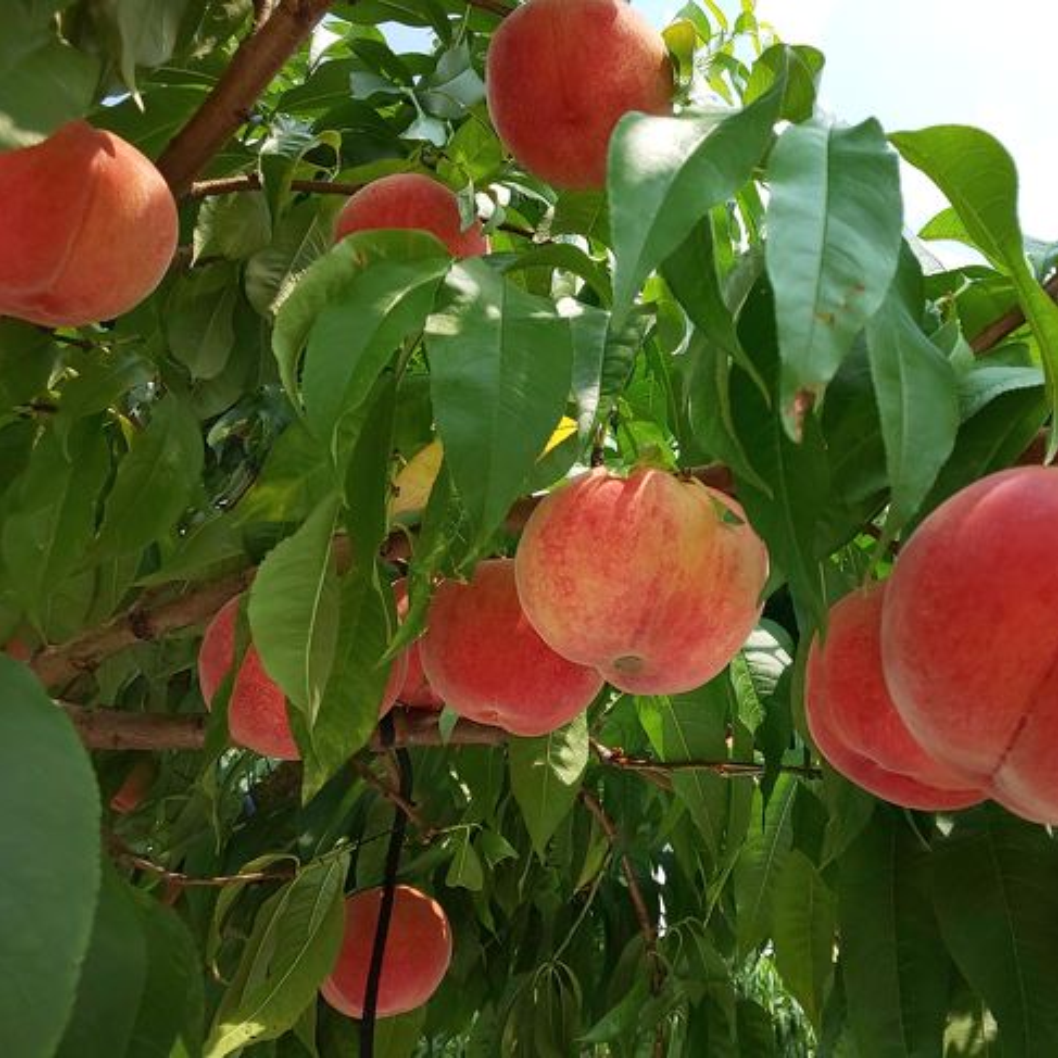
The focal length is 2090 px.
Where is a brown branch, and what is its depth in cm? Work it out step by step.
Position in the image: (196, 731)
Edges: (74, 726), (505, 735)
Span in the image = sqrt((505 - 74)**2 + (735 - 726)**2) = 431 px
Actual span ~ 17.0 cm
Distance from the camera = focal length * actual span / span in the image = 2090 * 17.0 / 431 = 82.4 cm
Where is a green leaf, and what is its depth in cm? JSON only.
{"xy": [1004, 248], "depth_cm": 53.0}
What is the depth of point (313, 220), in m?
0.80
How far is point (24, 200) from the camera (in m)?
0.67
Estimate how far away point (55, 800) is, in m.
0.42
